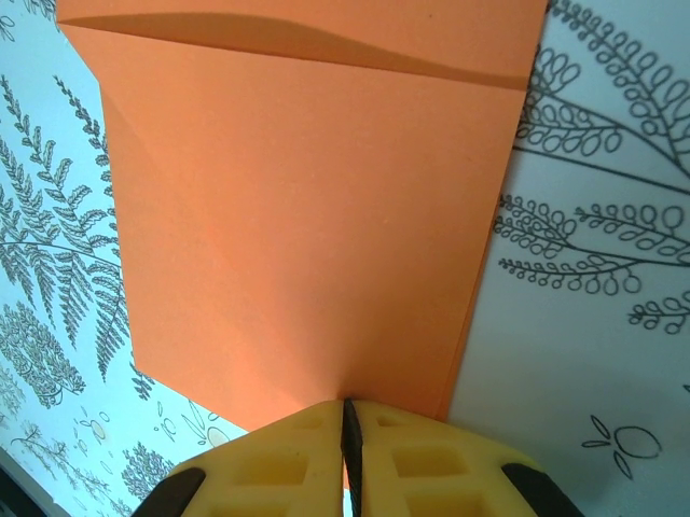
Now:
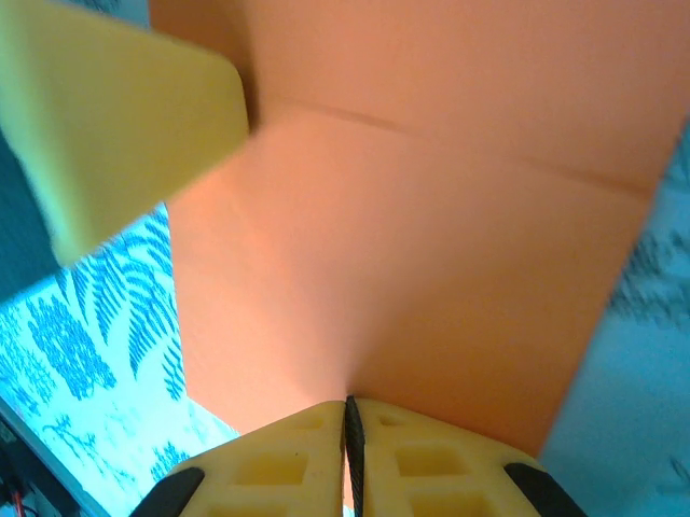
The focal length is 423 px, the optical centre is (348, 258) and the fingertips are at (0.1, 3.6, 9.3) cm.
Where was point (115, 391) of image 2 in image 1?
[84, 396]
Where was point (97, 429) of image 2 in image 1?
[67, 437]
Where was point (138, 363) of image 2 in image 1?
[107, 365]
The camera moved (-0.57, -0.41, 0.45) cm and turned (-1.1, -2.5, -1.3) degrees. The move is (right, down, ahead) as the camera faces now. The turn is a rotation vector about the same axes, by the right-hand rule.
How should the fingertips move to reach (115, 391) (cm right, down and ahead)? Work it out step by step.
In image 1: (84, 396)
Lens distortion: small
With the camera's turn undone = (84, 396) rotated by (1.1, 2.5, 1.3) degrees = (108, 378)
Parallax in y = 378 − 391 = -13 px
Pixels from centre = 378 − 258 = 120 px
Depth = (focal length × move down − pixels from centre × move ahead) ÷ parallax = (423 × (-0.41) − 120 × 0.45) ÷ (-13) = (-173.43 − 54) ÷ (-13) = -227.43 ÷ (-13) = 17.5 cm
Right of the camera = (x − centre x) × depth ÷ focal length = (115 − 348) × 17.5 ÷ 423 = -9.6 cm
Down from the camera = (y − centre y) × depth ÷ focal length = (391 − 258) × 17.5 ÷ 423 = 5.5 cm
Offset = (right, down, depth) − fingertips = (-9.6, 5.5, 17.5) − (0.1, 3.6, 9.3) = (-9.7, 1.9, 8.2) cm
Is that point where the fingertips would close? no
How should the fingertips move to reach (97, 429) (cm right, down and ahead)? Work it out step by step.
In image 1: (67, 437)
Lens distortion: small
With the camera's turn undone = (67, 437) rotated by (1.1, 2.5, 1.3) degrees = (91, 417)
Parallax in y = 417 − 429 = -12 px
Pixels from centre = 417 − 258 = 159 px
Depth = (focal length × move down − pixels from centre × move ahead) ÷ parallax = (423 × (-0.41) − 159 × 0.45) ÷ (-12) = (-173.43 − 71.55) ÷ (-12) = -244.98 ÷ (-12) = 20.4 cm
Right of the camera ≈ -12.3 cm
Down from the camera ≈ 8.3 cm
Offset = (right, down, depth) − fingertips = (-12.3, 8.3, 20.4) − (0.1, 3.6, 9.3) = (-12.4, 4.7, 11.1) cm
Is that point where the fingertips would close? no
